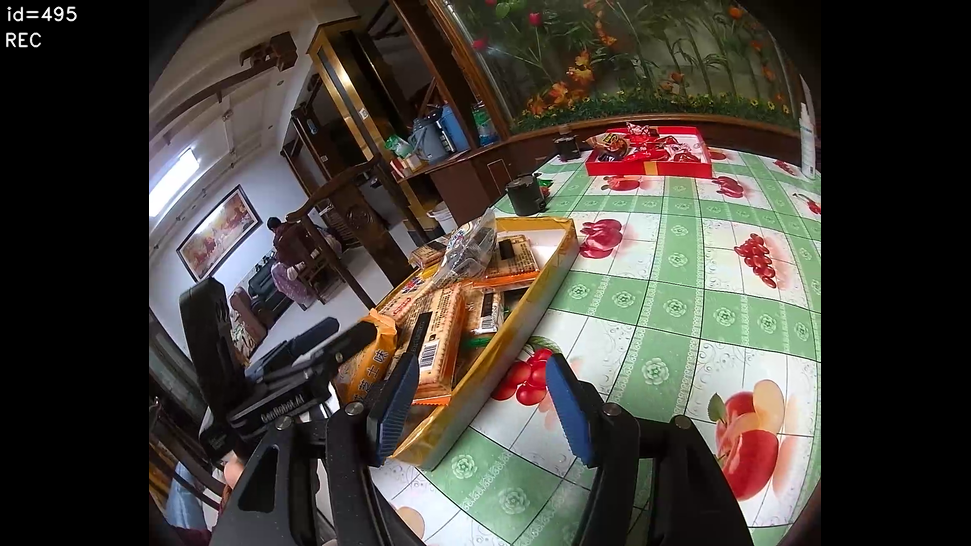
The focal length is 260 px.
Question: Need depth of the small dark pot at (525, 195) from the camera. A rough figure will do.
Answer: 16 inches.

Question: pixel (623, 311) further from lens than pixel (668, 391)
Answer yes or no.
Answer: Yes.

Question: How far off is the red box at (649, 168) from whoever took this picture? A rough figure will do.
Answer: 14 inches.

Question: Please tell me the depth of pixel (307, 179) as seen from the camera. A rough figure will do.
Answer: 146 inches.

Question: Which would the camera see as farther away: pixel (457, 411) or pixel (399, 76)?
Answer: Pixel (399, 76).

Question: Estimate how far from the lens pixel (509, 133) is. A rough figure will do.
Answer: 53 inches.

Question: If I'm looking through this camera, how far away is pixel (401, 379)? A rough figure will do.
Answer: 4 inches.

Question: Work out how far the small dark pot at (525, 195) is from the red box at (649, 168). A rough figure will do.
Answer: 10 inches.

